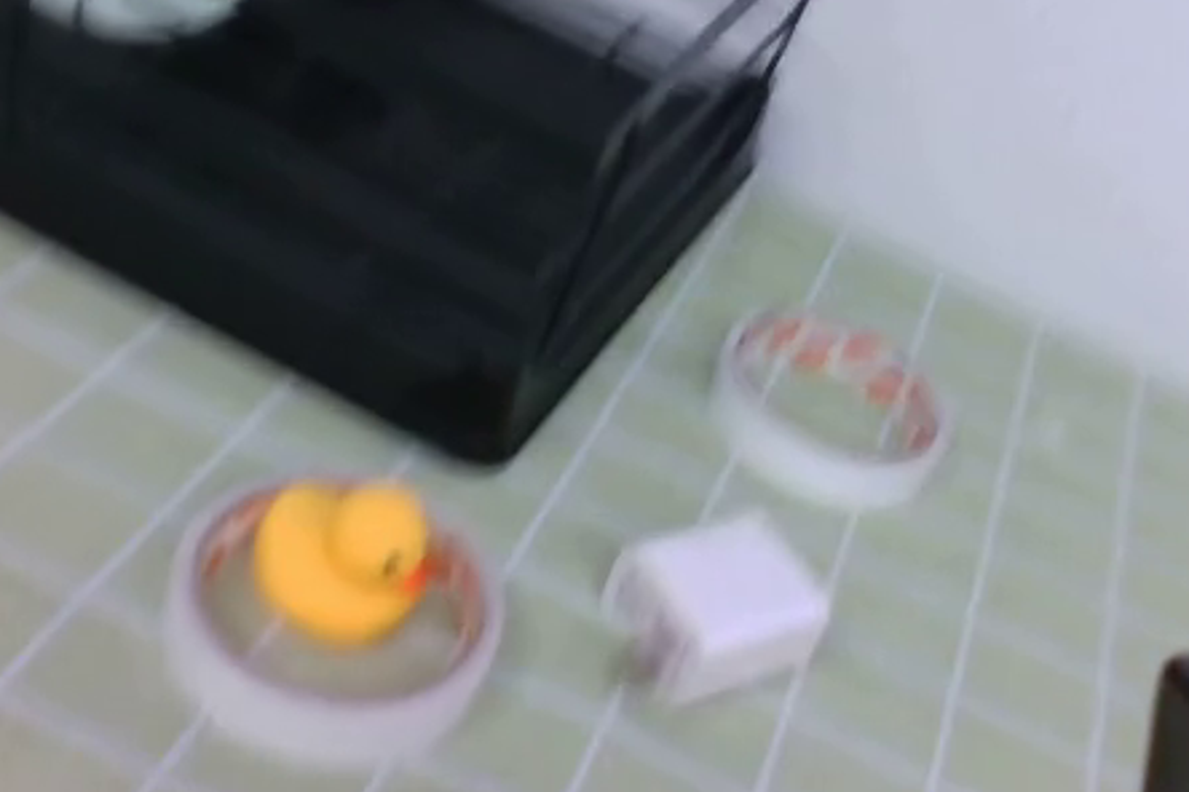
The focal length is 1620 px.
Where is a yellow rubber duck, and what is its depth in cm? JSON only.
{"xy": [341, 555], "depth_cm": 41.3}
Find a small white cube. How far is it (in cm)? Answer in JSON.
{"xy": [721, 608], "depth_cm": 44.8}
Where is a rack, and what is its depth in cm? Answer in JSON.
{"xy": [419, 175], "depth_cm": 56.8}
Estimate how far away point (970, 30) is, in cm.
64.4
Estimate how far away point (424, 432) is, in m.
0.49
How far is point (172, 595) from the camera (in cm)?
40.7
